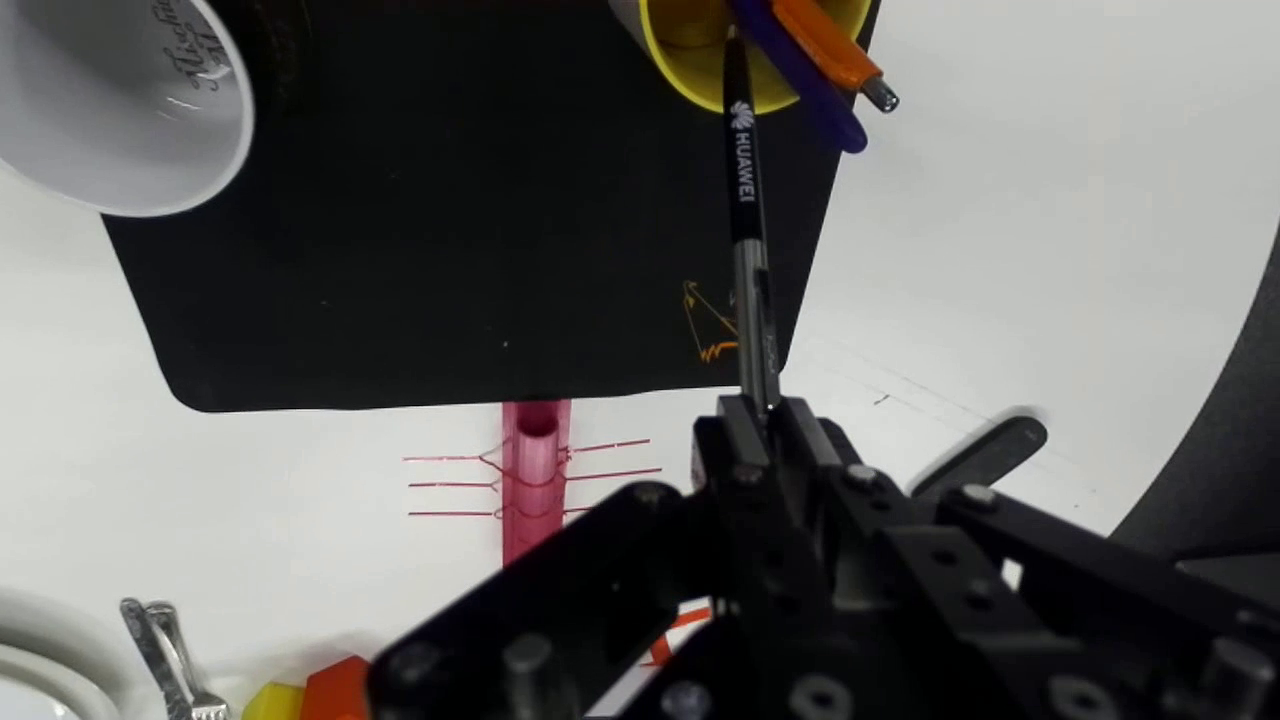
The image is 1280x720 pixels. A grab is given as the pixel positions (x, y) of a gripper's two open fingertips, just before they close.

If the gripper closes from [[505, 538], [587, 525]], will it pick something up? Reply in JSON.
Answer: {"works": false, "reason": "misses"}

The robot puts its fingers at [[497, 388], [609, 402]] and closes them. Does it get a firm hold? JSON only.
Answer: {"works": false, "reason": "misses"}

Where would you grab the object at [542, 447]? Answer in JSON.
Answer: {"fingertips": [[494, 473], [566, 467]]}

